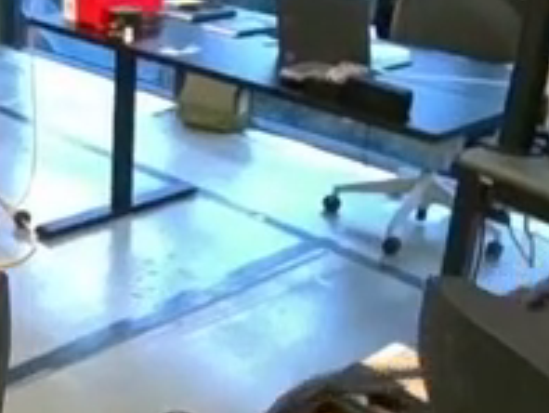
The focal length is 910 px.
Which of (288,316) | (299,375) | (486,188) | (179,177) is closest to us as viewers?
(486,188)

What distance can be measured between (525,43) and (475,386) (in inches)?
49.33

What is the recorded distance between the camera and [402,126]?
214.7 cm

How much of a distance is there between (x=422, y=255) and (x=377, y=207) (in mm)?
445

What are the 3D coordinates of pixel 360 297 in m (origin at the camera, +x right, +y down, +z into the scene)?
(0.273, 0.297, 3.111)

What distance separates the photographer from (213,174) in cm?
398.8

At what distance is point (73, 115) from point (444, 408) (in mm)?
4497

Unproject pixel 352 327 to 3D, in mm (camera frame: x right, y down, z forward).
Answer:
(230, 375, 2922)

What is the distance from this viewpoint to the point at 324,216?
369.6 cm

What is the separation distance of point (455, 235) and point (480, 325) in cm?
226.3

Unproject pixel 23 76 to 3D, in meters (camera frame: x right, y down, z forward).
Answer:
(-1.432, -0.739, 4.974)

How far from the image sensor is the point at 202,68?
251.0 centimetres

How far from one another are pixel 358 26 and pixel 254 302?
1.00 meters

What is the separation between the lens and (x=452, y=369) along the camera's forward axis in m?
0.10

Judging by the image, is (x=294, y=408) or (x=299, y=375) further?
(x=299, y=375)

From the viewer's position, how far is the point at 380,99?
2.25 m

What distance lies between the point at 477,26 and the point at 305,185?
3.314 feet

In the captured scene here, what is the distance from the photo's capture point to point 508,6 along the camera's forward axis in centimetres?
341.6

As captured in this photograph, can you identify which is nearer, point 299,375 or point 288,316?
point 299,375

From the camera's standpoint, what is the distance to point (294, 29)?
8.401ft

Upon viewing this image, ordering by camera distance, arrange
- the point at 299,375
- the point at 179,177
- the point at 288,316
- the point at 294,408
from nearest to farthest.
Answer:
the point at 294,408, the point at 299,375, the point at 288,316, the point at 179,177

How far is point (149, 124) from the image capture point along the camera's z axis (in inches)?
178.96
